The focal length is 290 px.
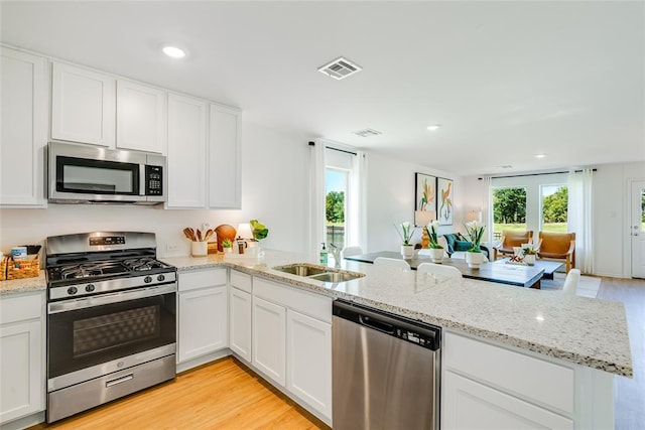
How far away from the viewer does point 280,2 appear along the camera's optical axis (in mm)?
1510

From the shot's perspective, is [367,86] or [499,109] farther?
[499,109]

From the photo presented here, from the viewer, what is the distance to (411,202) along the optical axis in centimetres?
640

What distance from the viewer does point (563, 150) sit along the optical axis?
4.88 meters

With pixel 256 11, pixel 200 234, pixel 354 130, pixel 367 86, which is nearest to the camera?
pixel 256 11

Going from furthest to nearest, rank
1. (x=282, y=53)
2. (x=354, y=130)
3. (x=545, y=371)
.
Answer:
(x=354, y=130), (x=282, y=53), (x=545, y=371)

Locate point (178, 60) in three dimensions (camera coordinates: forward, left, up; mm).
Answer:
(2105, 1029, 1104)

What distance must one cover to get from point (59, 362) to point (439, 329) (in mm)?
2268

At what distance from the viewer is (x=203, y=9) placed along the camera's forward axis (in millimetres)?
1574

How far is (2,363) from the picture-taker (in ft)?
5.59

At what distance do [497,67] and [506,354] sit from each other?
2.03m

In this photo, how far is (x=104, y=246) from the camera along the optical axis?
2455mm

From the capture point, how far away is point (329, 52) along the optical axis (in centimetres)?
197

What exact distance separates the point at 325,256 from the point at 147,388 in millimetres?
1685

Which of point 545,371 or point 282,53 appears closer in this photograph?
point 545,371

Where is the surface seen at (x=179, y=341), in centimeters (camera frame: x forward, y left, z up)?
(238, 115, -103)

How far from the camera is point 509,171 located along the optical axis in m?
7.45

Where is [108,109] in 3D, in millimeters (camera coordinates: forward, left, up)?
(2281, 1662, 821)

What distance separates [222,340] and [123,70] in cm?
234

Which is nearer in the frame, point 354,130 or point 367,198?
point 354,130

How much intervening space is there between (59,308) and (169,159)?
53.5 inches

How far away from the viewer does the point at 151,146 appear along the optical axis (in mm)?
2492

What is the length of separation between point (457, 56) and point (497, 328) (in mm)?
1793
